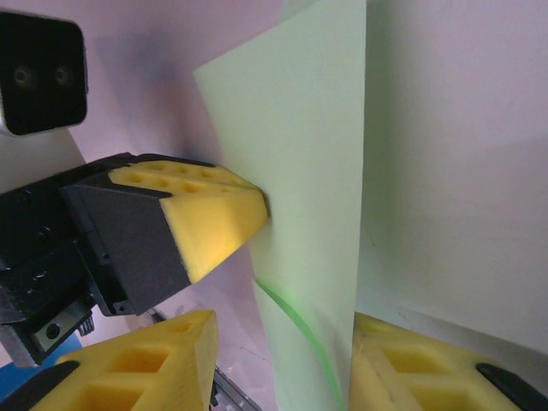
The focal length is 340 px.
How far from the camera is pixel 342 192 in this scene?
9.9 centimetres

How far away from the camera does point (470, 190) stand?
73mm

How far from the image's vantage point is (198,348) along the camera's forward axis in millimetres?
74

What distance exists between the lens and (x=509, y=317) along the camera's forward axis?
77 mm

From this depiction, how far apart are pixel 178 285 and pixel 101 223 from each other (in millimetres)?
37

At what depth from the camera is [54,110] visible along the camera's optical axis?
0.452 feet

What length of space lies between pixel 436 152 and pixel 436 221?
0.018 meters

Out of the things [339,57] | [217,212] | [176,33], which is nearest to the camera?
[339,57]

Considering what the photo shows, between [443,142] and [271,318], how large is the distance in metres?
0.131

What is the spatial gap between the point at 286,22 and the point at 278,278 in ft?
0.335

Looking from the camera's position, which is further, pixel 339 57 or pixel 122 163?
pixel 122 163

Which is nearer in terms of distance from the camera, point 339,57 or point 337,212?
point 339,57

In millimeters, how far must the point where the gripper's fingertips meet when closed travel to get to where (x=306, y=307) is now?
45

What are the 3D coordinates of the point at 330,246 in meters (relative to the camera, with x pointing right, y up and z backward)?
(0.019, -0.013, -0.111)

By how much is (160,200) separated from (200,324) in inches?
2.06

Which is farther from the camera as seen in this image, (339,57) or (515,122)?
(339,57)

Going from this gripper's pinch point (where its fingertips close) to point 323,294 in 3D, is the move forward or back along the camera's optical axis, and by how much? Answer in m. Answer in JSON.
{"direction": "forward", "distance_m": 0.028}

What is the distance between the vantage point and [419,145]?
78mm

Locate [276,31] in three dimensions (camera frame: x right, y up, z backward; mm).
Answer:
(1, 51, -99)

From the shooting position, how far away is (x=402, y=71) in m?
0.075

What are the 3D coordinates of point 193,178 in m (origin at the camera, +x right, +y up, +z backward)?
(-0.032, 0.011, -0.139)

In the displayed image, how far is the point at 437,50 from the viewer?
0.067 meters

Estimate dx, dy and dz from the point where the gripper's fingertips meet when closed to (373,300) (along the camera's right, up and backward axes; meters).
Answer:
(0.033, 0.002, -0.019)

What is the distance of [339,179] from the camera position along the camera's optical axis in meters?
0.098

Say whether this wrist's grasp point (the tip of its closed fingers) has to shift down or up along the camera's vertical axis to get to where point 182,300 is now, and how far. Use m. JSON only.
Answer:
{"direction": "down", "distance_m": 0.066}

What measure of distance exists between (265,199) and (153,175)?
0.046 meters

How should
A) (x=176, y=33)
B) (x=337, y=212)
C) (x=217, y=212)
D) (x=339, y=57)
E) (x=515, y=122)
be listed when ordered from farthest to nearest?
(x=176, y=33)
(x=217, y=212)
(x=337, y=212)
(x=339, y=57)
(x=515, y=122)
